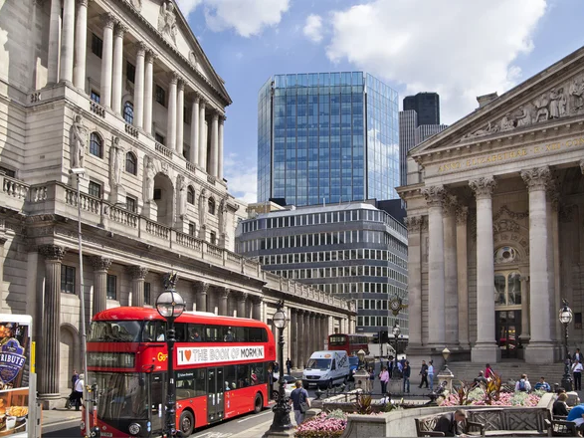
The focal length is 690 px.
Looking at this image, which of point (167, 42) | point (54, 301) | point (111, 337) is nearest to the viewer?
point (111, 337)

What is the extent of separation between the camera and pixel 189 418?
26.0 metres

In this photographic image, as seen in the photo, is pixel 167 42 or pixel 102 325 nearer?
pixel 102 325

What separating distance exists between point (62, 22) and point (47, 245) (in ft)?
51.2

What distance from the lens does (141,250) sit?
40.1 m

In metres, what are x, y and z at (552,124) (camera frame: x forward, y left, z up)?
(40.76, -15.32, 5.52)

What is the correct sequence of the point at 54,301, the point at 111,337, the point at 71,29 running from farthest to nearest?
the point at 71,29 → the point at 54,301 → the point at 111,337

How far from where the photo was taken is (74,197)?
114ft

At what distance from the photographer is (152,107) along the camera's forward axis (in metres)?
52.1

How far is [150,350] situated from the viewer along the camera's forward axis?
23.1 metres

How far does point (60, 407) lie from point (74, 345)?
4.33 m

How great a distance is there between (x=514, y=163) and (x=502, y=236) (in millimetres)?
7457

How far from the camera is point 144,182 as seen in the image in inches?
1839

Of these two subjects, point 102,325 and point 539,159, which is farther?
point 539,159

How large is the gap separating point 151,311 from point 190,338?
8.09 feet

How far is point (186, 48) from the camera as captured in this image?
5462 centimetres

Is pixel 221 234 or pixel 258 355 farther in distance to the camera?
pixel 221 234

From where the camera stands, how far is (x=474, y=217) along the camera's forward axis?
49978 mm

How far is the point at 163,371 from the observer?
930 inches

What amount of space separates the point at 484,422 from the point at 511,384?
13.1m

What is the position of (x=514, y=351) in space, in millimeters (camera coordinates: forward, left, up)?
(47949, -15405, -9182)

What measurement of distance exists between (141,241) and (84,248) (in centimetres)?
511

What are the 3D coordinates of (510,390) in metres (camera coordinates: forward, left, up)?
(29.30, -9.25, -7.25)
